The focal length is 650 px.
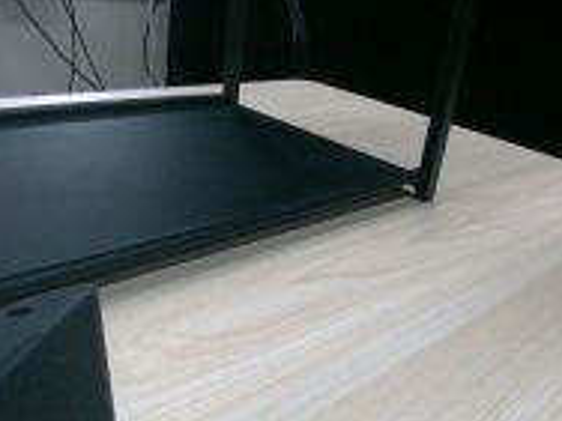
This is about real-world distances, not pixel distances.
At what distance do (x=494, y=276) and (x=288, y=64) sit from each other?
3.993 ft

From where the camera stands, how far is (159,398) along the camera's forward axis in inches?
8.45

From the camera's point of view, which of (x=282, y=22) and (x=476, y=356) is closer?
(x=476, y=356)

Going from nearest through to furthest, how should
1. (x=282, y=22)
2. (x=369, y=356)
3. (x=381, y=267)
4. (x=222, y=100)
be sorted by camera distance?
(x=369, y=356), (x=381, y=267), (x=222, y=100), (x=282, y=22)

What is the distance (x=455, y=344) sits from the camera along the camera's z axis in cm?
26.1

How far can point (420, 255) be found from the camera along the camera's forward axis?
338 mm

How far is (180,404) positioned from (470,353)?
0.118m

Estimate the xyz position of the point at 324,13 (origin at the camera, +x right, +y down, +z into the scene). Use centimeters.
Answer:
(9.7, -42.1, 142.2)

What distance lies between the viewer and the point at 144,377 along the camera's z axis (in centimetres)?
22.5

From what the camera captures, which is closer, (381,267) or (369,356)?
(369,356)

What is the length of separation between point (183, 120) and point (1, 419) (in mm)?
438

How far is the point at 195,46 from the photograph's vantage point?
4.791 feet

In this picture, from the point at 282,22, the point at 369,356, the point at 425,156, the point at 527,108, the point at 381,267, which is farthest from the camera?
the point at 282,22

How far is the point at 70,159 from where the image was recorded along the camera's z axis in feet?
1.300

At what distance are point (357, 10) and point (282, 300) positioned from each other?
1175 millimetres

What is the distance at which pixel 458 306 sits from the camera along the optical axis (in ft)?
0.953

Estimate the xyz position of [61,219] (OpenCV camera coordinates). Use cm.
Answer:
(-10.2, 0.5, 32.2)

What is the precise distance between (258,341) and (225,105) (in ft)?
1.064

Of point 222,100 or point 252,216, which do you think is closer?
point 252,216

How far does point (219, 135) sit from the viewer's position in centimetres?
46.9

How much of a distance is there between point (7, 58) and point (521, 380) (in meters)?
1.616

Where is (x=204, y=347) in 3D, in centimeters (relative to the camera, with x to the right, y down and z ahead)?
(-2.8, 5.1, 24.4)

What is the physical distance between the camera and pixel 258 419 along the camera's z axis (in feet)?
0.686
